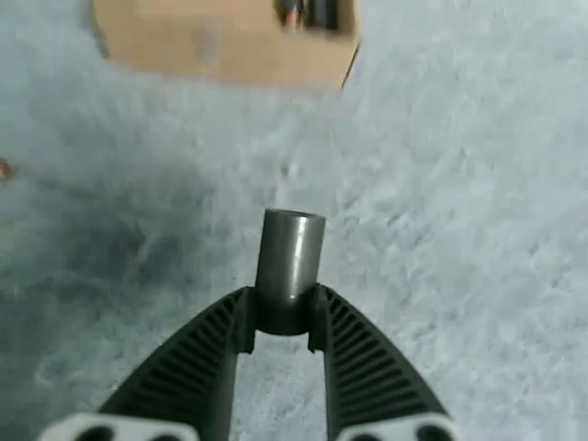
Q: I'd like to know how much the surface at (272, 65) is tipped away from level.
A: 84°
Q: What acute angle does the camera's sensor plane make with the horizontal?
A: 24°
